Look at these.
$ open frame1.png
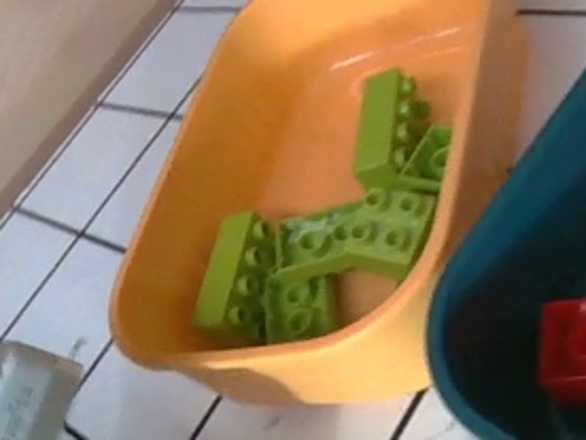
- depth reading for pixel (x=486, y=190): 326 mm
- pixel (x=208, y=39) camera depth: 621 mm
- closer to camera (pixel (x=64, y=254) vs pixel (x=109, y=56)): pixel (x=64, y=254)
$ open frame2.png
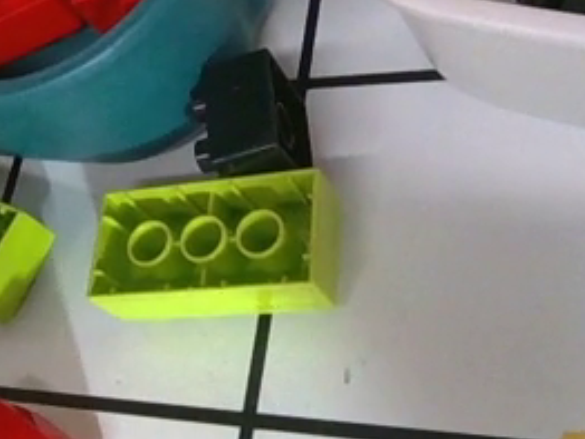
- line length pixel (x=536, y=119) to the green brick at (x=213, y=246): 92 mm
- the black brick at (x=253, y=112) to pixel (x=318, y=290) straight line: 49 mm
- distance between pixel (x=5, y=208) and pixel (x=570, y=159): 158 mm
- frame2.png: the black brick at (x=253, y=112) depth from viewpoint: 227 mm
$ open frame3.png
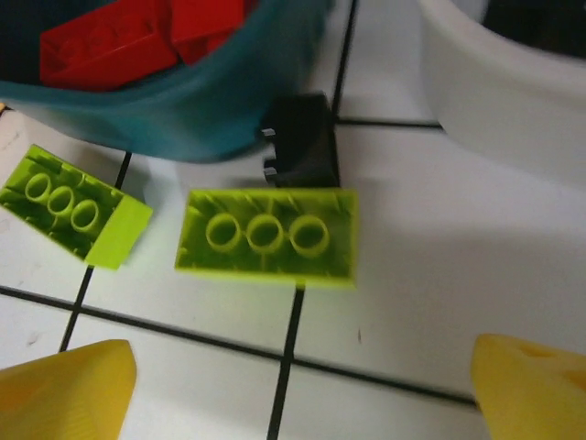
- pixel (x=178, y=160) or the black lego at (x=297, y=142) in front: the black lego at (x=297, y=142)
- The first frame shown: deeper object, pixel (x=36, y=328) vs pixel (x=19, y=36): pixel (x=19, y=36)
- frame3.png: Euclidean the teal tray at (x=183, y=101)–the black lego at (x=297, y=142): 39 mm
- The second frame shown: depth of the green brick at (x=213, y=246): 236 mm
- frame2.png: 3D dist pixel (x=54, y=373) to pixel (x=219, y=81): 97 mm
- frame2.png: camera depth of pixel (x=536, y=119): 234 mm
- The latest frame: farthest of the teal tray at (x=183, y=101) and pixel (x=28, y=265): pixel (x=28, y=265)
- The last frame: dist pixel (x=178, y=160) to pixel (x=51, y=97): 57 mm
